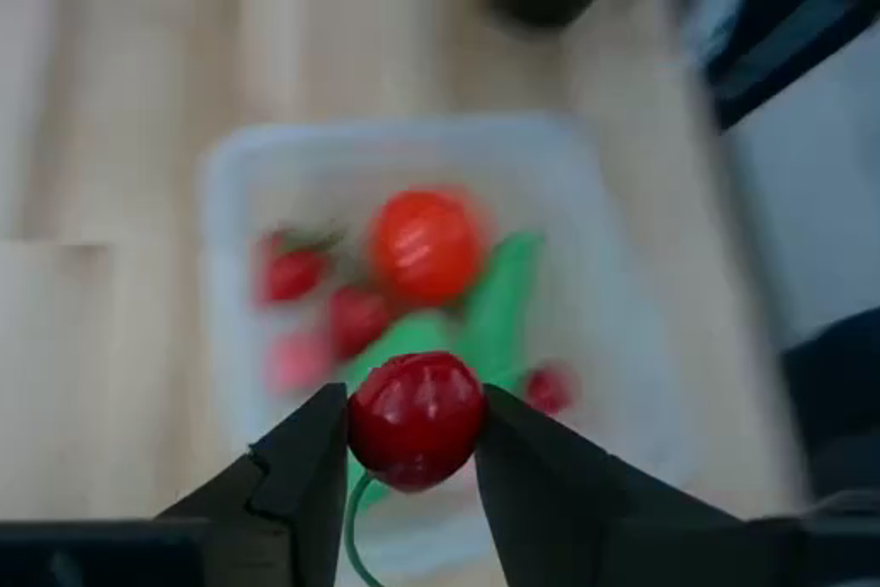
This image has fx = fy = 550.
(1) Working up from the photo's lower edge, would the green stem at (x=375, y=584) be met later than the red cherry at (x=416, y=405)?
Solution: no
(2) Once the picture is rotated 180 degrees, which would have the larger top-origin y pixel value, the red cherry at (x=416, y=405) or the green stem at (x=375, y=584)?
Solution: the red cherry
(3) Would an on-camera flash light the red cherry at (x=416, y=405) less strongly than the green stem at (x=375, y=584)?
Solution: no
